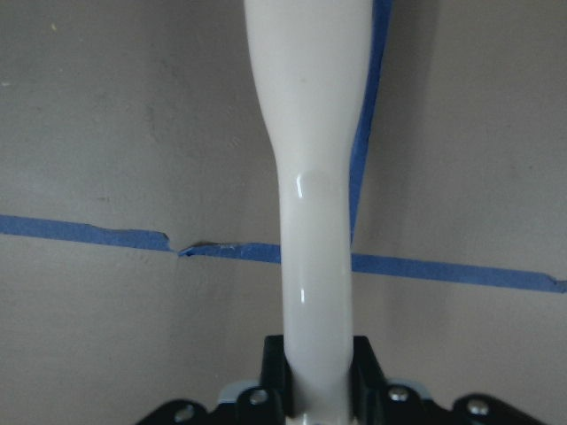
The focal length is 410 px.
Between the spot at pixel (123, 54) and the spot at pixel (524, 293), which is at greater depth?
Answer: The spot at pixel (524, 293).
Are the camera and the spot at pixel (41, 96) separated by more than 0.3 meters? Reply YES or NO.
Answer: NO.
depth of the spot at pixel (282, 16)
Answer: 0.124 meters.
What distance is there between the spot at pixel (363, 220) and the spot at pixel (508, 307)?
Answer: 0.089 meters.
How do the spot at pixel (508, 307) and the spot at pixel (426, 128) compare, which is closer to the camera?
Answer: The spot at pixel (426, 128).
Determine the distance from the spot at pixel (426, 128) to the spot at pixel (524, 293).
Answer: 0.100 meters.
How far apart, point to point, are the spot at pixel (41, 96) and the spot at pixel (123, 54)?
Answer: 0.042 meters.
